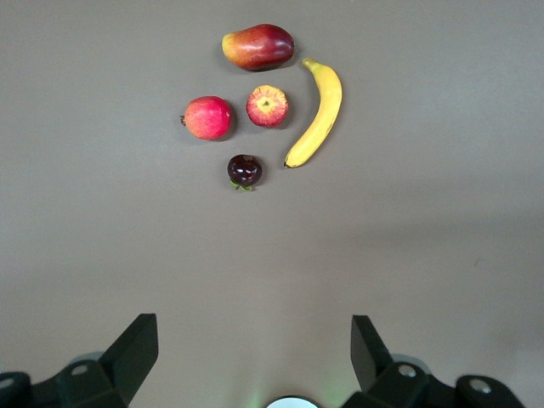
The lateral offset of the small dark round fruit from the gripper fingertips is four centimetres left.
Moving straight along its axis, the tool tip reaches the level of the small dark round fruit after forty-two centimetres.
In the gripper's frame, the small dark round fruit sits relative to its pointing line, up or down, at nine centimetres up.
